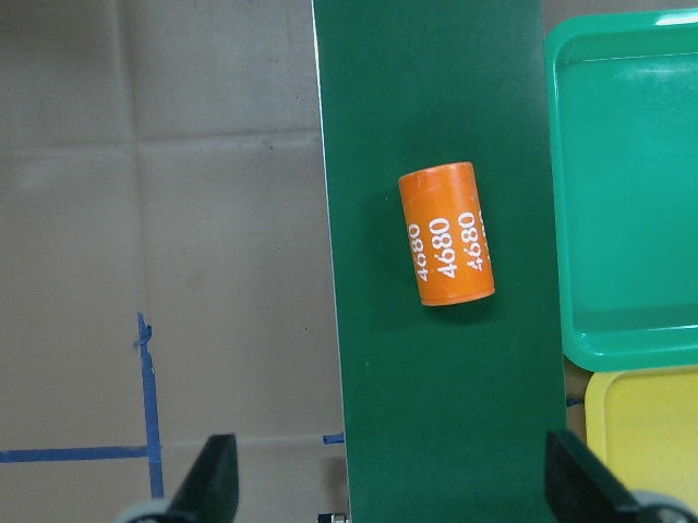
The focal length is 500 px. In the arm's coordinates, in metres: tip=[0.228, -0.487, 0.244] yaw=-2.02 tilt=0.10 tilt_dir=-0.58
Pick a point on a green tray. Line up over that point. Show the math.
Green tray: pixel (622, 70)
Going straight down, the gripper lands at: (367, 352)
Error right in the image ≈ 0.206 m
Error up in the image ≈ 0.207 m
Image right, in the arm's axes = (cos(yaw), sin(yaw)) = (cos(-2.02), sin(-2.02)) = (-0.434, -0.901)
Image up, in the arm's axes = (-sin(yaw), cos(yaw)) = (0.901, -0.434)
Move = error right · image right + error up · image up = 0.206 · (-0.434, -0.901) + 0.207 · (0.901, -0.434) = (0.097, -0.275) m
New position = tip + move = (0.228, -0.487) + (0.097, -0.275) = (0.325, -0.762) m
Length of the move = √(0.097² + (-0.275)²) = 0.292 m
Already lined up (within 0.02 m)? 0.292 ≥ 0.02, so no
